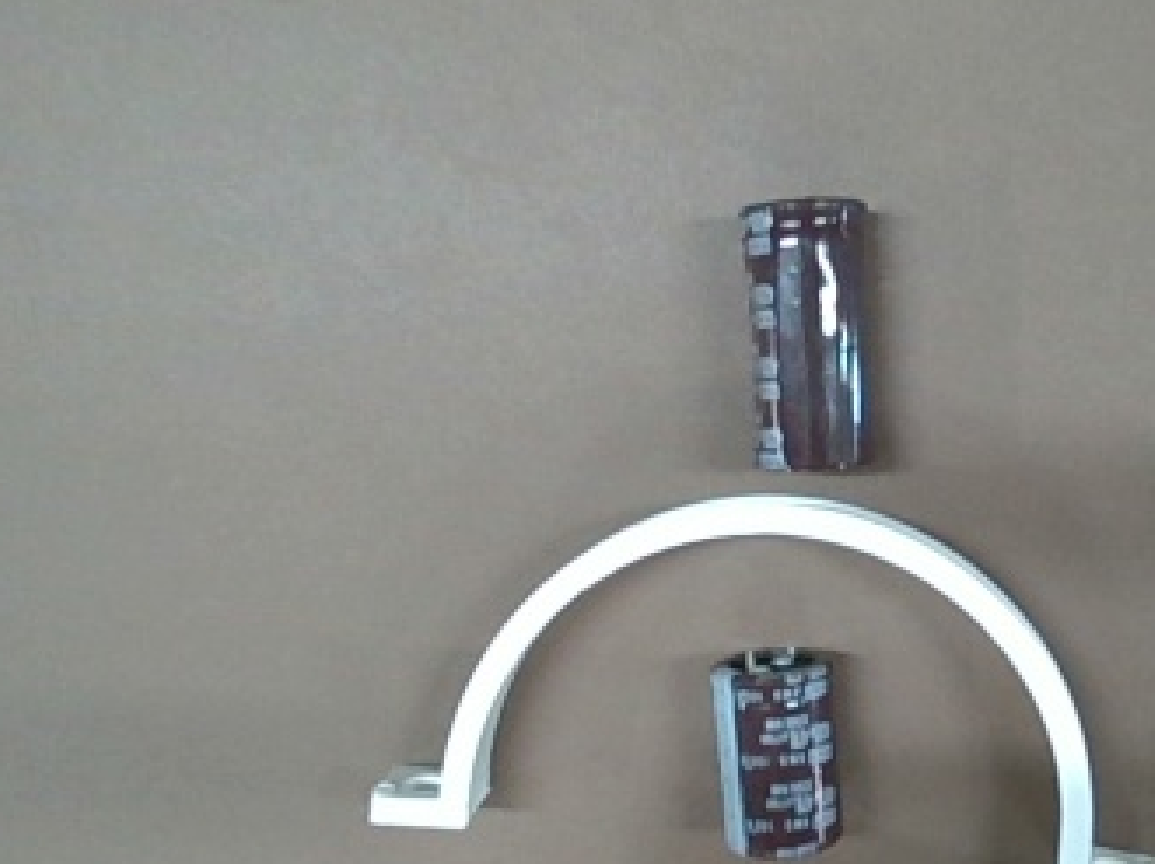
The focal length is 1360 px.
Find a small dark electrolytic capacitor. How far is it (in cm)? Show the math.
Pixel: (803, 243)
Edge pixels: (804, 201), (809, 470)
Size in pixels = sqrt((809 - 804)^2 + (470 - 201)^2) = 269 px
Real size: about 6.0 cm
Distance = focal length * real size / size in pixels = 1360 * 6.0 / 269 = 30.3 cm
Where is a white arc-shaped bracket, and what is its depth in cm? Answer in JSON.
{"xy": [428, 795], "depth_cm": 34.2}
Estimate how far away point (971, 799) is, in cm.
35.2
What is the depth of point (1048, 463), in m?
0.34
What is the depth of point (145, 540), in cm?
35.8
